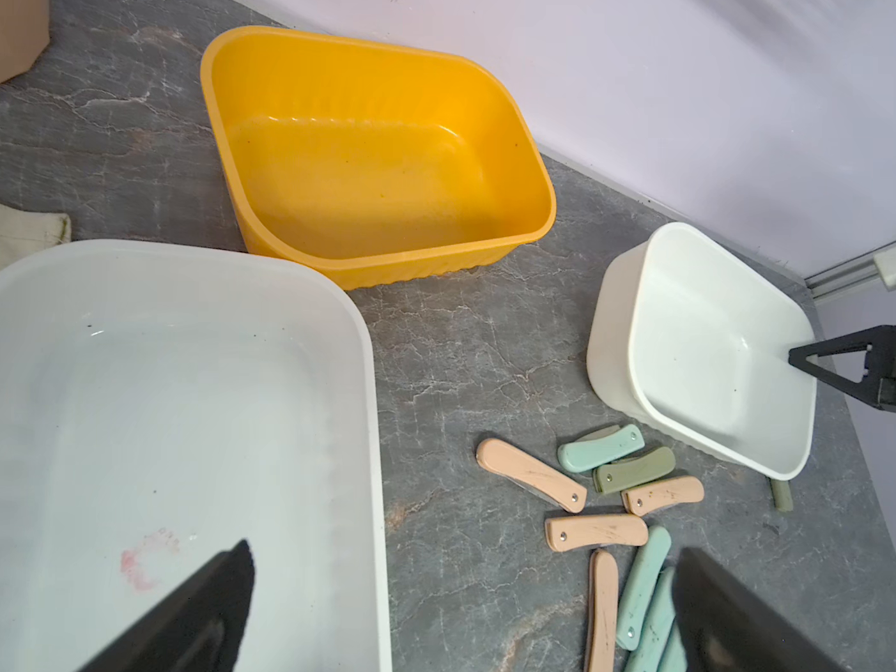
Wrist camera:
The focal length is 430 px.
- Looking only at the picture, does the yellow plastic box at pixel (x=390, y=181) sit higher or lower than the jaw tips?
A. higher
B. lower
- A
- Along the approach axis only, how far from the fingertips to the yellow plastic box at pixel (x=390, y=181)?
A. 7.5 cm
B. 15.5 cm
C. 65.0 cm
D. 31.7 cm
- D
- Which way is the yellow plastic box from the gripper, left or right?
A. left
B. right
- A
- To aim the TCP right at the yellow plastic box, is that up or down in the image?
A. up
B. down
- A
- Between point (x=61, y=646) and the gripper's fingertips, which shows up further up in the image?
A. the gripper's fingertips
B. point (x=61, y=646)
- A
